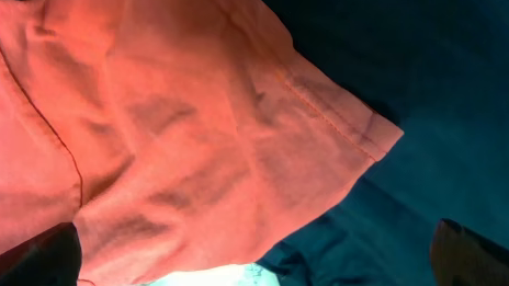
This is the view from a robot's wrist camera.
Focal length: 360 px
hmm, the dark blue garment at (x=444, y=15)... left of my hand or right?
right
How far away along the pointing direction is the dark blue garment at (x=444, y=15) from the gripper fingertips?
around 122 mm
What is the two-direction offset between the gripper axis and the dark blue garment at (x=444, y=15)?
right 101 mm; up 44 mm
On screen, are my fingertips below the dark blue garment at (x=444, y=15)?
yes
